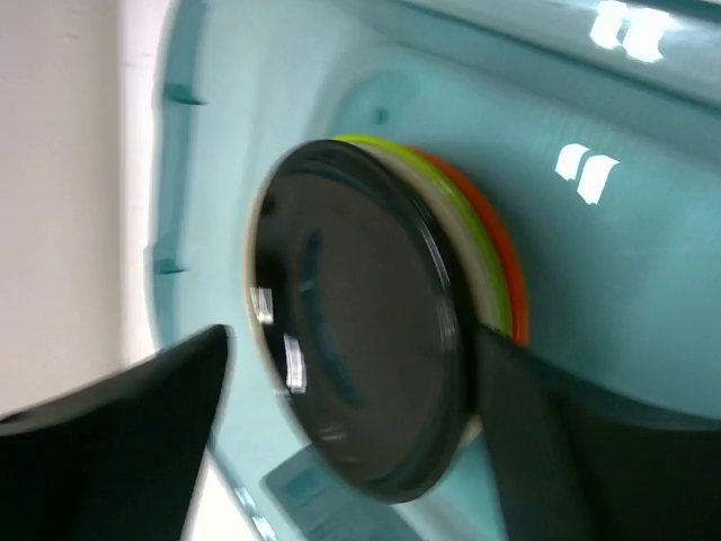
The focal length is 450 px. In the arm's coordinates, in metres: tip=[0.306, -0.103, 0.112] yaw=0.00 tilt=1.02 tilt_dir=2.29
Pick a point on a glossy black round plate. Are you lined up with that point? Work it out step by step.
Glossy black round plate: at (355, 378)
Spot straight below the gripper: (387, 320)
Offset right in the image ≈ -0.022 m
Offset up in the image ≈ -0.031 m
Image right, in the arm's axes = (cos(yaw), sin(yaw)) = (cos(0.00), sin(0.00)) = (1.000, 0.000)
Image up, in the arm's axes = (-sin(yaw), cos(yaw)) = (0.000, 1.000)
Move = offset right · image right + offset up · image up = -0.022 · (1.000, 0.000) + (-0.031) · (0.000, 1.000) = (-0.022, -0.031) m
Target = tip + move = (0.306, -0.103) + (-0.022, -0.031) = (0.284, -0.134) m
Distance to move = √((-0.022)² + (-0.031)²) = 0.038 m
Lined up (within 0.02 m)? 0.038 ≥ 0.02, so no
